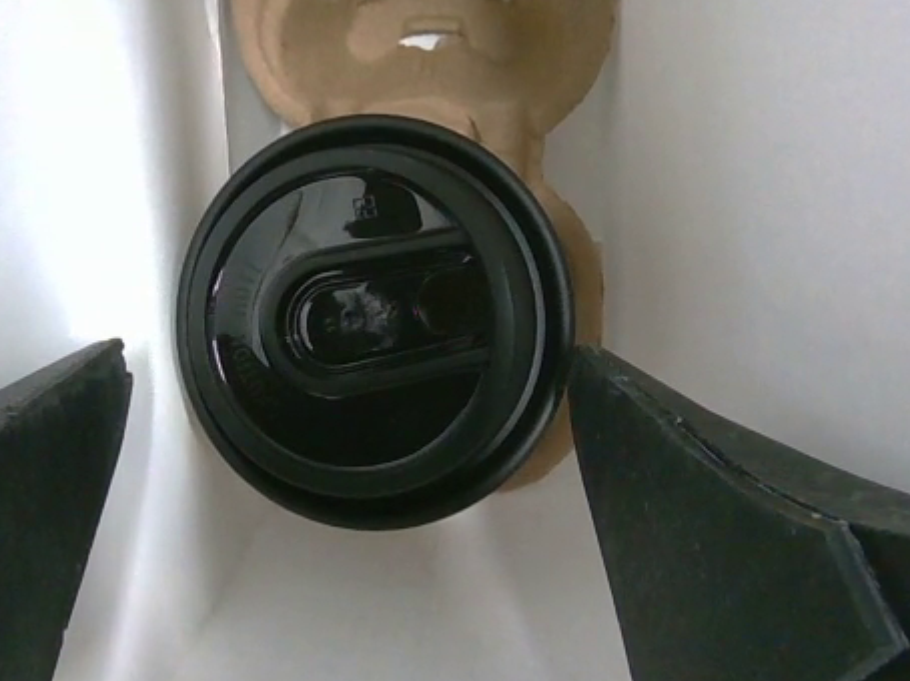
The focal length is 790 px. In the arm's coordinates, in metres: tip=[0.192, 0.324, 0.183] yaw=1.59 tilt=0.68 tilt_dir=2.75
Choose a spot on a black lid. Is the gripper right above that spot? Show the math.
Black lid: at (421, 399)
Where the gripper would land: (344, 363)
Gap right in the picture ≈ 0.008 m
Gap up in the picture ≈ 0.000 m
Picture right, in the arm's axes = (cos(yaw), sin(yaw)) = (cos(1.59), sin(1.59)) = (-0.019, 1.000)
Picture up, in the arm's axes = (-sin(yaw), cos(yaw)) = (-1.000, -0.019)
Move = gap right × picture right + gap up × picture up = 0.008 × (-0.019, 1.000) + 0.000 × (-1.000, -0.019) = (0.000, 0.008) m
Goal = tip + move = (0.192, 0.324) + (0.000, 0.008) = (0.192, 0.332) m
Length of the move = √(0.000² + 0.008²) = 0.008 m
Lined up (within 0.02 m)? 0.008 < 0.02, so yes
